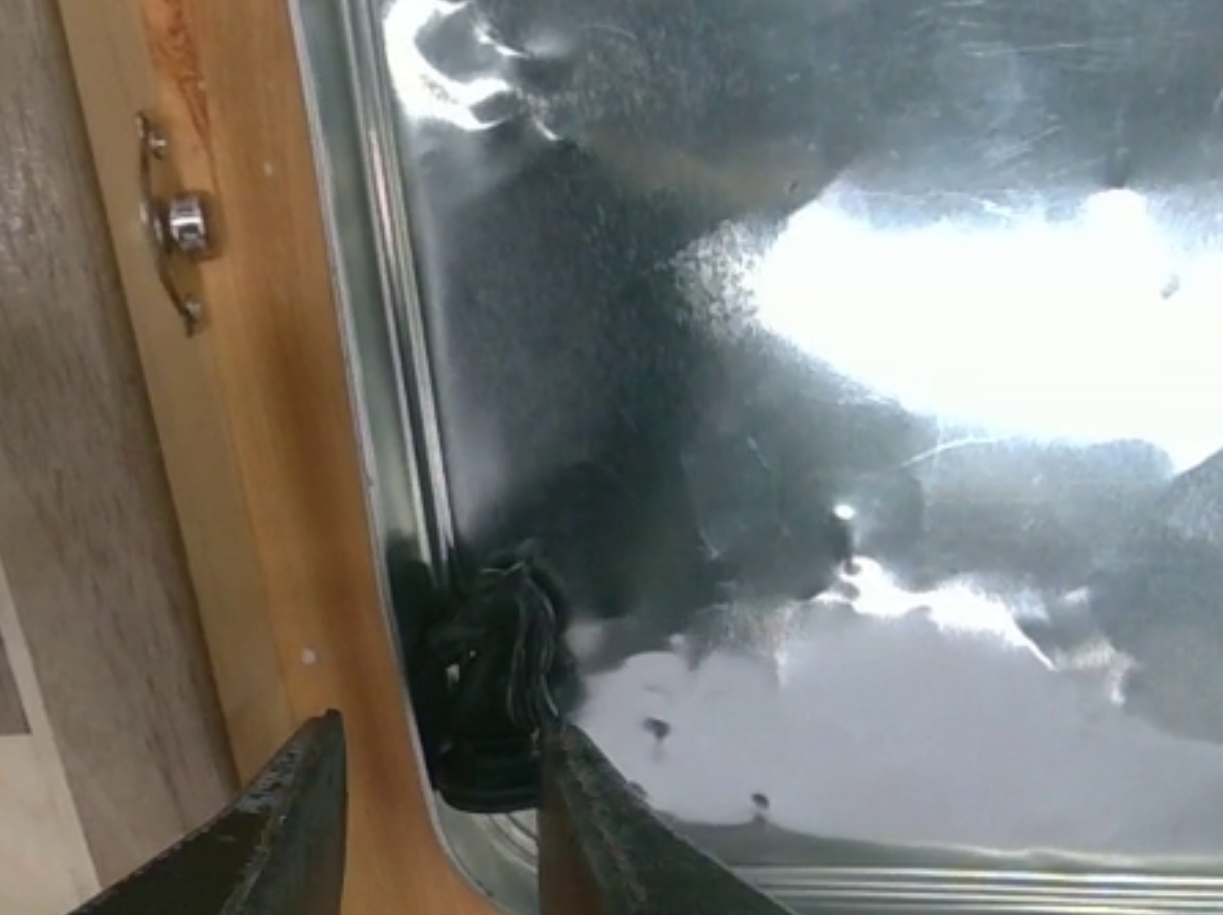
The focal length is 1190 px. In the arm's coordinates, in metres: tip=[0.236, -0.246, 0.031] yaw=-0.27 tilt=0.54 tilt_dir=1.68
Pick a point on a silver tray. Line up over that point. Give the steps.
Silver tray: pixel (1053, 347)
Spot straight below the gripper: (455, 715)
Gap right in the picture ~ 0.066 m
Gap up in the picture ~ 0.050 m
Picture right, in the arm's axes = (cos(yaw), sin(yaw)) = (cos(-0.27), sin(-0.27)) = (0.964, -0.267)
Picture up, in the arm's axes = (-sin(yaw), cos(yaw)) = (0.267, 0.964)
Move = gap right * picture right + gap up * picture up = 0.066 * (0.964, -0.267) + 0.050 * (0.267, 0.964) = (0.077, 0.031) m
New position = tip + move = (0.236, -0.246) + (0.077, 0.031) = (0.313, -0.215) m
Length of the move = sqrt(0.077**2 + 0.031**2) = 0.083 m
Lined up before the move (within 0.02 m)? 0.083 >= 0.02, so no
